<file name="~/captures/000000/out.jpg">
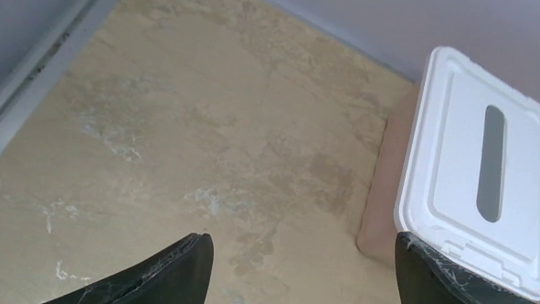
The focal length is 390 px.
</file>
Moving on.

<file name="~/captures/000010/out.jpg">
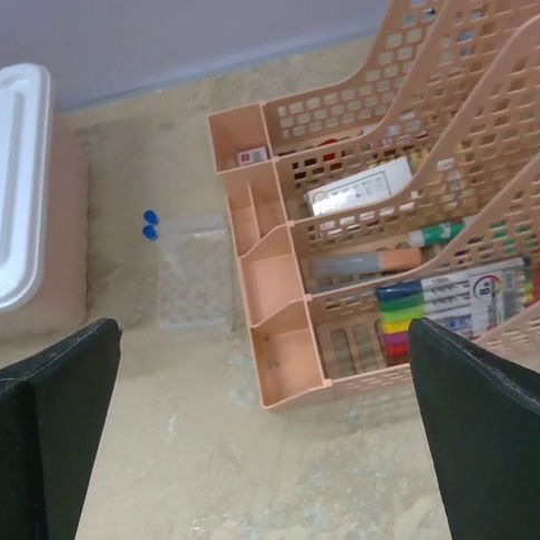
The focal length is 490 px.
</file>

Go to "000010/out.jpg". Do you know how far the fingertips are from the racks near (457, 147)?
13.7 inches
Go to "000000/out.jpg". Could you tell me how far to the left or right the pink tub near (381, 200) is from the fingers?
3.2 inches to the right
